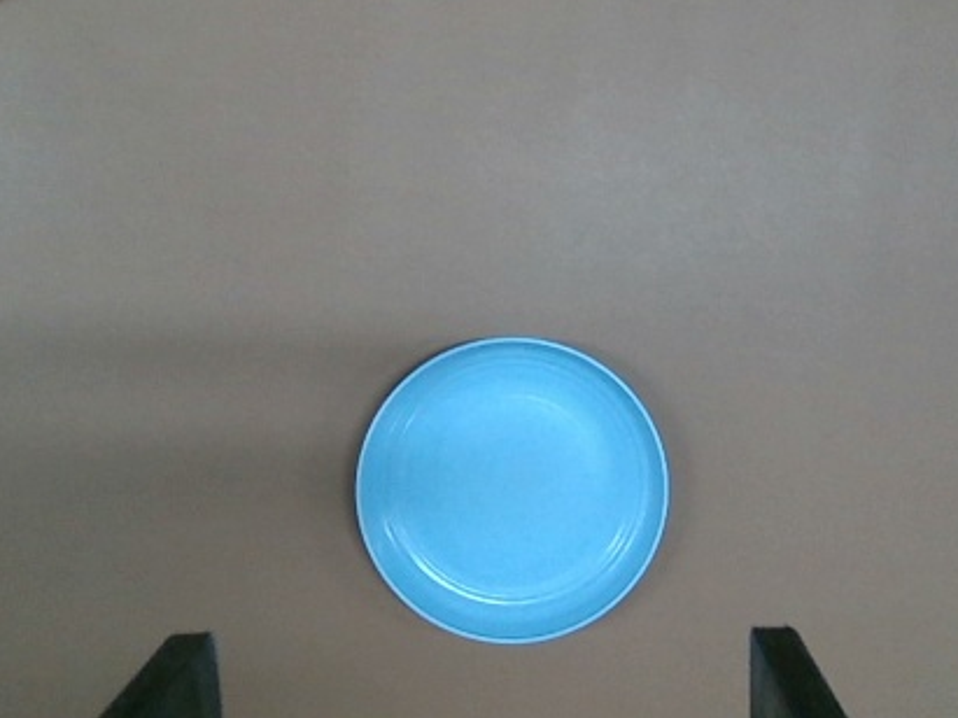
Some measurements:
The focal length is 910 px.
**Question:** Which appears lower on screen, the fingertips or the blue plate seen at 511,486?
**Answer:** the fingertips

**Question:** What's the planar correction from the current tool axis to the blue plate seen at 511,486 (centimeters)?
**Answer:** left 0.8, down 10.0

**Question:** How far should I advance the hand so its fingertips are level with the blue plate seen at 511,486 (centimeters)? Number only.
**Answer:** 41.3

